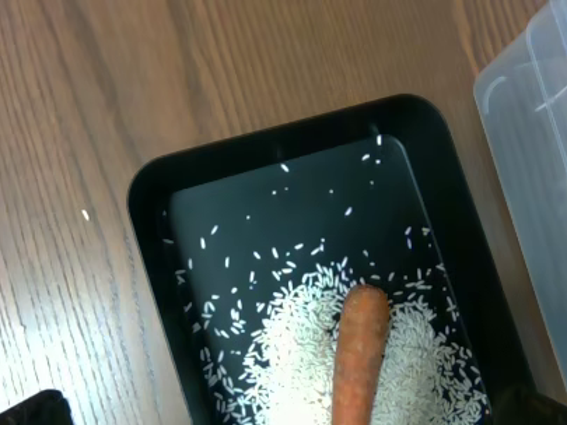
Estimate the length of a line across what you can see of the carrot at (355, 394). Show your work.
Physical size ~ 2.3 cm
Edges: (333, 390), (373, 398)
Apparent size = sqrt((373 - 333)**2 + (398 - 390)**2) = 41 px
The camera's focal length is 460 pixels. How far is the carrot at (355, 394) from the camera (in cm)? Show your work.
Distance = focal length * physical size / apparent size = 460 * 2.3 / 41 = 25.8 cm
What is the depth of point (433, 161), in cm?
28.0
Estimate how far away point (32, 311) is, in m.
0.263
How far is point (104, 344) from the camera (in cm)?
26.6
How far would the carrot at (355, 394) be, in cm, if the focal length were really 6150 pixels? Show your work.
Distance = focal length * physical size / apparent size = 6150 * 2.3 / 41 = 345.0 cm
